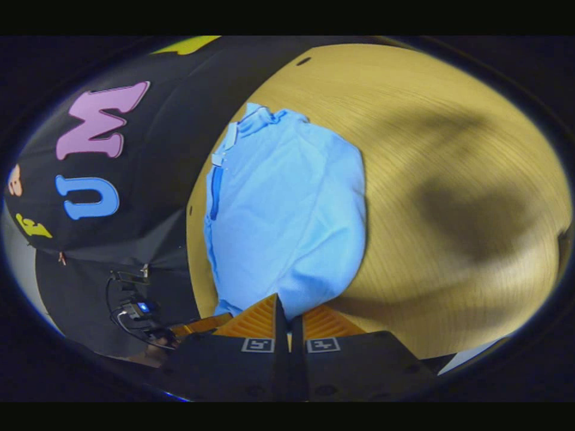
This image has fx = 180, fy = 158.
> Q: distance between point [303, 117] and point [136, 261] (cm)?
about 105.4 centimeters
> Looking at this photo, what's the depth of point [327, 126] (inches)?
about 7.4 inches
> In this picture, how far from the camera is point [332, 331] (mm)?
about 75 millimeters
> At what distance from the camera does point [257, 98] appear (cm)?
about 41.5 centimeters
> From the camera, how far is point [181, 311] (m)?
about 0.900 meters
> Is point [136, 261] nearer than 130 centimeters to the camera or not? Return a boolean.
true
